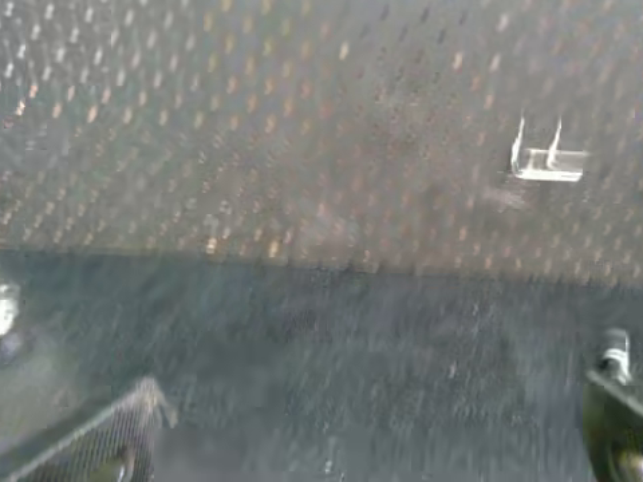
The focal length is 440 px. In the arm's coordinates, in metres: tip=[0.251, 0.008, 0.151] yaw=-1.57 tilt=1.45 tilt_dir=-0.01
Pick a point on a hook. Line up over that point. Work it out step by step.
Hook: at (545, 159)
Where the gripper would land: below the image
Offset right in the image ≈ 0.126 m
Offset up in the image ≈ 0.252 m
Image right, in the arm's axes = (cos(yaw), sin(yaw)) = (cos(-1.57), sin(-1.57)) = (0.001, -1.000)
Image up, in the arm's axes = (-sin(yaw), cos(yaw)) = (1.000, 0.001)
Move = offset right · image right + offset up · image up = 0.126 · (0.001, -1.000) + 0.252 · (1.000, 0.001) = (0.252, -0.126) m
New position = tip + move = (0.251, 0.008) + (0.252, -0.126) = (0.503, -0.118) m
Distance to move = √(0.252² + (-0.126)²) = 0.282 m
Lined up before moving (within 0.02 m)? 0.282 ≥ 0.02, so no
